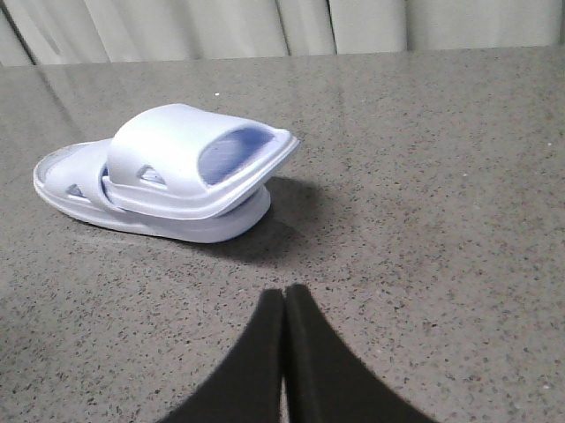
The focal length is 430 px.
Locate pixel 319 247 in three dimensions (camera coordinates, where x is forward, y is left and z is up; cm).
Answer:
(31.2, -2.4, -3.2)

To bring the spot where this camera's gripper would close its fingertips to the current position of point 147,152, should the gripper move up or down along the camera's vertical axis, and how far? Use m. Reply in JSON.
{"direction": "up", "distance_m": 0.065}

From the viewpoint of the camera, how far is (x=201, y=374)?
25.0 centimetres

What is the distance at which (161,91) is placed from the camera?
0.636 m

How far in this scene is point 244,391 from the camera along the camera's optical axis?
0.069 m

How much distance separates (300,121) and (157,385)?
1.007 ft

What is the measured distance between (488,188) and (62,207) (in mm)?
361

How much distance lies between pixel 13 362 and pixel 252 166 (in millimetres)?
204

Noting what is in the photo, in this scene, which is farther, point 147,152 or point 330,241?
point 330,241

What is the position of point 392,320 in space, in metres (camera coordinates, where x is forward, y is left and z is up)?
(0.252, -0.062, -0.069)

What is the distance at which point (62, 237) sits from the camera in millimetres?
389

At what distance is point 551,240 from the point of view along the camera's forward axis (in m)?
0.273

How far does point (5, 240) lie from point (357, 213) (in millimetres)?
324

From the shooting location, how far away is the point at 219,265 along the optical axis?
31.8 cm

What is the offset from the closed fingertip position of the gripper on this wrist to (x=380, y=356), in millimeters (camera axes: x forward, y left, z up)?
(119, -51, -52)

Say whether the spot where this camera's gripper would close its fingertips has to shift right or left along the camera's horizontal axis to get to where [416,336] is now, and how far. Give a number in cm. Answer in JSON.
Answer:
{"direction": "right", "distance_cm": 7.2}

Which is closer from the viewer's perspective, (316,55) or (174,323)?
(174,323)

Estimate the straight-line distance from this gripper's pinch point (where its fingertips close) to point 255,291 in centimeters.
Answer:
17.7

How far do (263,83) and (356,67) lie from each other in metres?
0.123

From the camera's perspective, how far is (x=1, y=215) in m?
0.444

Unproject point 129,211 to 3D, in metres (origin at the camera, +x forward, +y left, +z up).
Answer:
(0.342, 0.124, -0.008)

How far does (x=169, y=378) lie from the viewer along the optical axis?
0.252 meters

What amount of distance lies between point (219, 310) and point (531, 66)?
406 mm

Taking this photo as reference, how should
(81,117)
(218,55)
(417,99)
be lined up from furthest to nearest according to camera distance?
(218,55) > (81,117) > (417,99)

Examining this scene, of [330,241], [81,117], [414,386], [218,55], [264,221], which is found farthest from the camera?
[218,55]

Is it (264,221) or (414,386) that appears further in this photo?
(264,221)

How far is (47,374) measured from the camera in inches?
10.72
